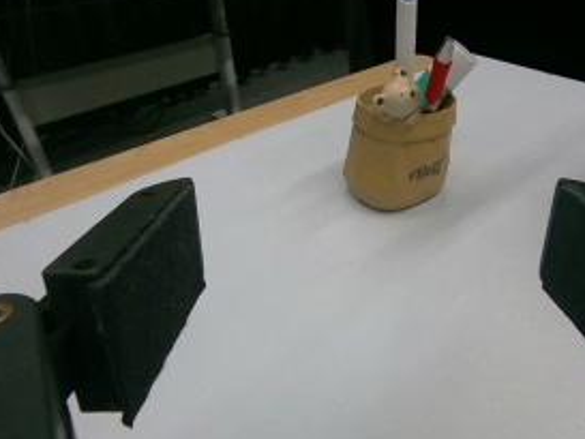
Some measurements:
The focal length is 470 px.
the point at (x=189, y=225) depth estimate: 9.9 centimetres
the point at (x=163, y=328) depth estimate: 8.8 centimetres
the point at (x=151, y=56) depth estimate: 176.9 centimetres
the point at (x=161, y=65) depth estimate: 180.0 centimetres
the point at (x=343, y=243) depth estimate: 33.4 centimetres
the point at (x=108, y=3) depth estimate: 194.2 centimetres
